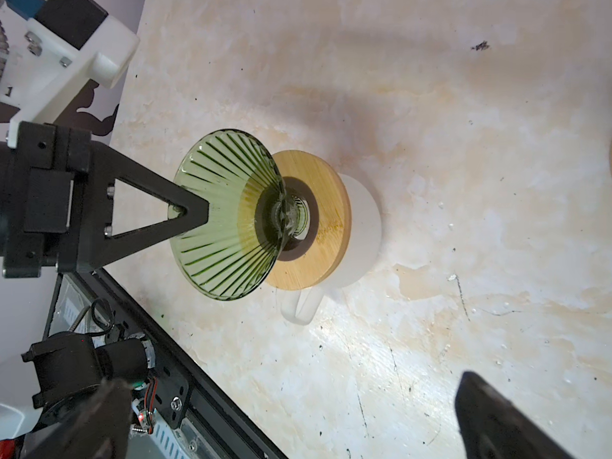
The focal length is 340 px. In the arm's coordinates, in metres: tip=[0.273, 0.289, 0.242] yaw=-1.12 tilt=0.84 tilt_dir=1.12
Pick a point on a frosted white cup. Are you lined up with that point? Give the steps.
Frosted white cup: at (297, 308)
Where the gripper would land if lowered straight down: (446, 302)
Offset right in the image ≈ -0.147 m
Offset up in the image ≈ -0.015 m
Image right, in the arm's axes = (cos(yaw), sin(yaw)) = (cos(-1.12), sin(-1.12)) = (0.436, -0.900)
Image up, in the arm's axes = (-sin(yaw), cos(yaw)) = (0.900, 0.436)
Move = offset right * image right + offset up * image up = -0.147 * (0.436, -0.900) + (-0.015) * (0.900, 0.436) = (-0.078, 0.126) m
New position = tip + move = (0.273, 0.289) + (-0.078, 0.126) = (0.195, 0.415) m
Length of the move = sqrt((-0.078)^2 + 0.126^2) = 0.148 m
Lined up (within 0.02 m)? 0.148 >= 0.02, so no
